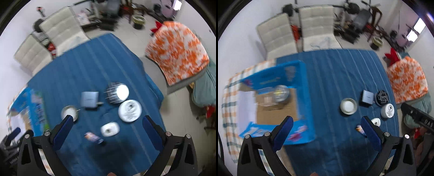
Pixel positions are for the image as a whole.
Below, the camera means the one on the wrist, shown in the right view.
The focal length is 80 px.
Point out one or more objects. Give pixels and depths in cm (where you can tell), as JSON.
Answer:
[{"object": "silver dish", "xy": [348, 106], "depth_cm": 31.7}, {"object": "checked cloth", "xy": [228, 86]}, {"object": "white round tin", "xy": [387, 110], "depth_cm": 30.1}, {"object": "round silver tin", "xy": [281, 94], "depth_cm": 27.2}, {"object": "clear plastic cube", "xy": [268, 101]}, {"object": "grey square box", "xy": [367, 96], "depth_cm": 32.4}]

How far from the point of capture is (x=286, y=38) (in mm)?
766

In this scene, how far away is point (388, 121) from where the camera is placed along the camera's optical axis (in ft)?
1.048

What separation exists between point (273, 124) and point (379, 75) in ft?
1.934

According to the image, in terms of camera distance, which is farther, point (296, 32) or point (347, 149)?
point (296, 32)

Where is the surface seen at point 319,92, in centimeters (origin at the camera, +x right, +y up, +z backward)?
(-3.0, -0.4, -34.4)

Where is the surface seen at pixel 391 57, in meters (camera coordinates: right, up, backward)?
(1.287, 0.680, -1.143)

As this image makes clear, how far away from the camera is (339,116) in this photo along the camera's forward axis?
320 mm

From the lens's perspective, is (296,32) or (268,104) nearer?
(268,104)

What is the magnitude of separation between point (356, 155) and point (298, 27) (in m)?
2.150

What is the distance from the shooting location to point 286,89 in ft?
0.934

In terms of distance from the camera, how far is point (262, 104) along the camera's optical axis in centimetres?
30.7

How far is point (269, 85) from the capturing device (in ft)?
0.987

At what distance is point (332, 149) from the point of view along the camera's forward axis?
0.909 feet

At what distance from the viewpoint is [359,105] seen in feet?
1.107

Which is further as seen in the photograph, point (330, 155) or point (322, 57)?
point (322, 57)

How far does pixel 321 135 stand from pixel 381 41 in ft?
6.602

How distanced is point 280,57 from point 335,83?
0.338 meters
